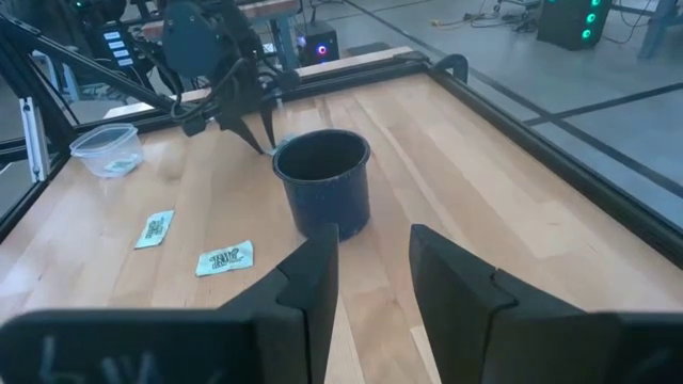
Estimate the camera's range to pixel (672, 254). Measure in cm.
Approximately 30.6 cm.
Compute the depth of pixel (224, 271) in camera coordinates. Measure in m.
Roughly 0.365 m from the viewpoint.
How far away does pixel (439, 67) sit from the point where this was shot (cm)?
Roughly 68.4 cm from the viewpoint.
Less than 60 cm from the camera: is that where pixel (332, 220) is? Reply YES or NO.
YES.
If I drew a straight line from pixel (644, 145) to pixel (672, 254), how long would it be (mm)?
Best guess: 2102 mm.
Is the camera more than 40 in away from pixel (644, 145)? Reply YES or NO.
YES.
